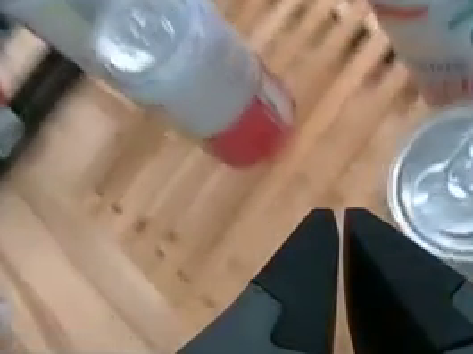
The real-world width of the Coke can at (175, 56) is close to 6 cm.
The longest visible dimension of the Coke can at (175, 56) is 12 cm.
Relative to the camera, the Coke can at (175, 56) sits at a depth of 27 cm.
